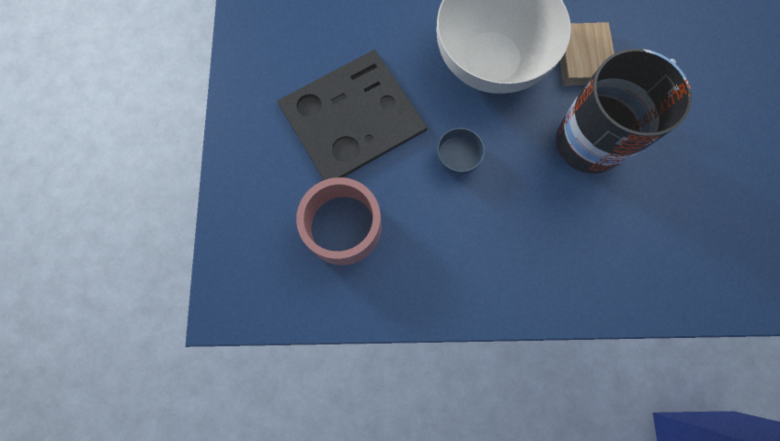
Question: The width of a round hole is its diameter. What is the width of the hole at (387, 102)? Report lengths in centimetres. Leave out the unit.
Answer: 2

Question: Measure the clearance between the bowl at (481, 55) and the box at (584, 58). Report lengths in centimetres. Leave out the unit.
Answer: 2

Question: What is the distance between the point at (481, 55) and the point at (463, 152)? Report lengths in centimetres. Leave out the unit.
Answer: 14

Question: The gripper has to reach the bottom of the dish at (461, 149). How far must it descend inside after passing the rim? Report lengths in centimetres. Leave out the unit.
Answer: 2

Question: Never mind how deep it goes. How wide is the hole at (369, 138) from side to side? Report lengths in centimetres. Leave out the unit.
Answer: 1

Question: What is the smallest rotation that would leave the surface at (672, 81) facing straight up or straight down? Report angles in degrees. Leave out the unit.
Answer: 90

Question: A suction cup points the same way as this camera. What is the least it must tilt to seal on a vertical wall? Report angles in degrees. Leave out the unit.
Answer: 76

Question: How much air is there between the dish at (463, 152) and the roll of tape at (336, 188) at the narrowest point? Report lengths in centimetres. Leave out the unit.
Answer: 9

